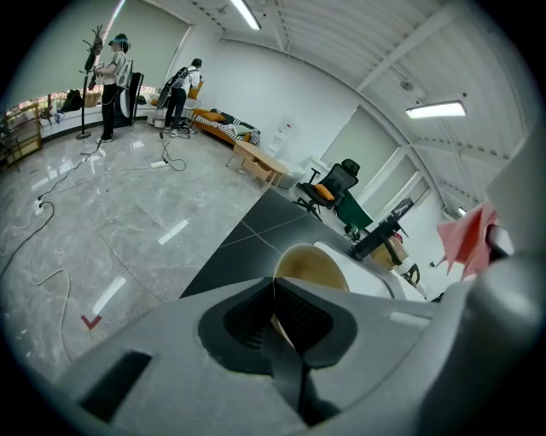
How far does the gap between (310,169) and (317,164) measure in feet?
0.669

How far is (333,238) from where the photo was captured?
41.3 cm

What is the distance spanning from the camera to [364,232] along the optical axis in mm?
3330

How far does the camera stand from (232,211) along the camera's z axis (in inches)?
53.65

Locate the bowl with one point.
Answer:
[311,266]

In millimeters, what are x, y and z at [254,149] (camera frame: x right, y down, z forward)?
(-299, -1056, 1957)

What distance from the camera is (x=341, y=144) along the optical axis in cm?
269.9

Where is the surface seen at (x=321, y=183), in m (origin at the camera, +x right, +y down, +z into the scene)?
(0.845, -0.539, 2.152)

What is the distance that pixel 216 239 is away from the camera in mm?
1031

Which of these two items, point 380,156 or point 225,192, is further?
point 380,156

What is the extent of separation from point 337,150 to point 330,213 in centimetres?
158.1

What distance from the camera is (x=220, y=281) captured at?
160 millimetres

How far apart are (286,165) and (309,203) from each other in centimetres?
95.1

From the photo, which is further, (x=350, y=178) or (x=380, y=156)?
(x=380, y=156)

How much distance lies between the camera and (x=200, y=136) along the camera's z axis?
245.9 centimetres

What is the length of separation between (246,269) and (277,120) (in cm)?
340.7

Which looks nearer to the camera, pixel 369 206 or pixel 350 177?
pixel 350 177

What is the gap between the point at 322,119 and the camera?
8.132ft
